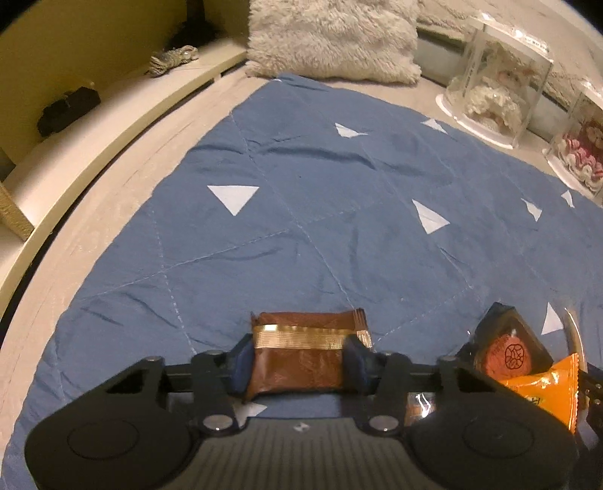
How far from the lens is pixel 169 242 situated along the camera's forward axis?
0.195 m

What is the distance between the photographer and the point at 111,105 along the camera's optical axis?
293mm

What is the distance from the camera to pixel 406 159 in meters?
0.272

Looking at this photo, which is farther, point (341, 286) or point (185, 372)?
point (341, 286)

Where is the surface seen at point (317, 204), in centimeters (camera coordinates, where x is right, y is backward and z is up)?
(1.2, -22.7, 5.9)

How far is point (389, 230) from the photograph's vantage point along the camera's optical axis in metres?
0.223

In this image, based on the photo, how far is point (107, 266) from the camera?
177 millimetres

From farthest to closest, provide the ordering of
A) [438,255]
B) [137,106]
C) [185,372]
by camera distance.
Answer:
[137,106]
[438,255]
[185,372]

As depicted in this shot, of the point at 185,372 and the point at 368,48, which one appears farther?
the point at 368,48

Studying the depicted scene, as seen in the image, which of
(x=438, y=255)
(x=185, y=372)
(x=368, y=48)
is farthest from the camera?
(x=368, y=48)

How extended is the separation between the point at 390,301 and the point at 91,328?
212 mm

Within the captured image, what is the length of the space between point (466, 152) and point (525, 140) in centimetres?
32.8

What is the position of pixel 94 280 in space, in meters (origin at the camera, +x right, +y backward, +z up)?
(-0.156, -0.169, -0.004)

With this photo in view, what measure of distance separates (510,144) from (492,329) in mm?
462

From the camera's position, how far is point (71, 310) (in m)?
0.155

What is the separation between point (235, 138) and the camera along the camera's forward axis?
256mm

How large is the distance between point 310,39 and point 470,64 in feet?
0.968

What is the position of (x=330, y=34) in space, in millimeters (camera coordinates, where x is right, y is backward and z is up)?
(44, -315, 374)

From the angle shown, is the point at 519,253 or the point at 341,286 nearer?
the point at 341,286

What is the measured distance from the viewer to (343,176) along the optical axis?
246 millimetres

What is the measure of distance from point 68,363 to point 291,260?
18.0 cm

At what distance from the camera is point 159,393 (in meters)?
0.074

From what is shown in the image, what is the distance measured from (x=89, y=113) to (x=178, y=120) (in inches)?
7.36
